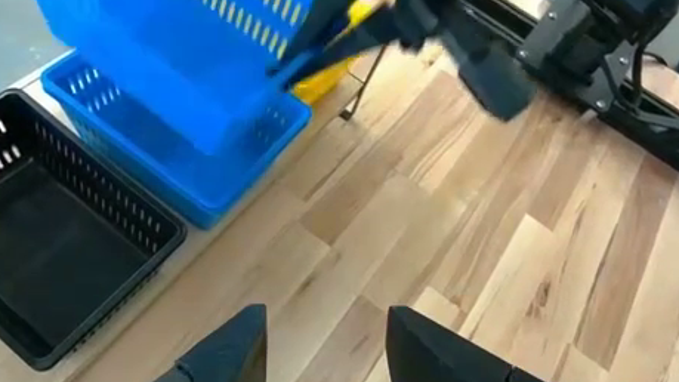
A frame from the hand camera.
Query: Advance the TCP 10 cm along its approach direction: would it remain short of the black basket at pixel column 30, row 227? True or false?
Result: true
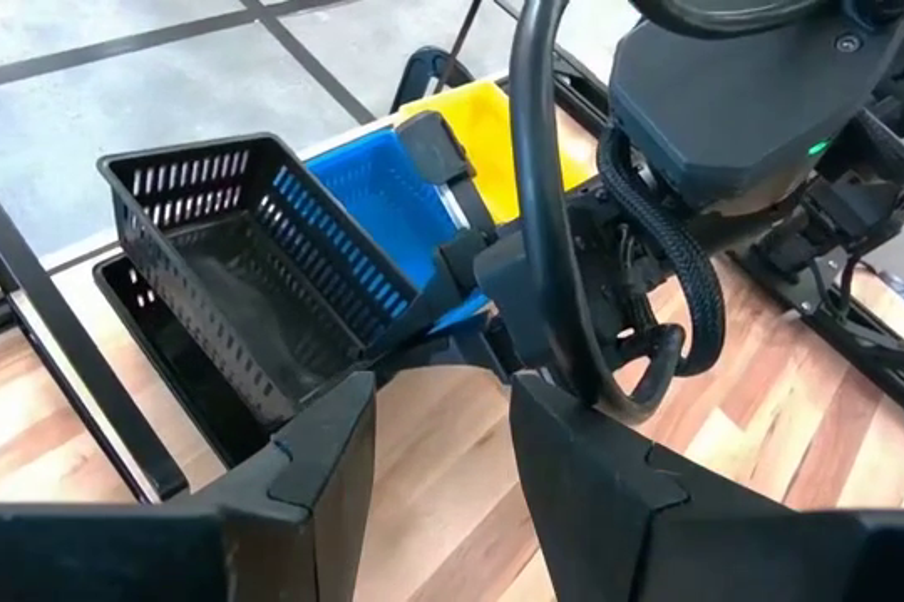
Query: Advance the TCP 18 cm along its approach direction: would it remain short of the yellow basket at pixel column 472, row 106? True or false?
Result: true
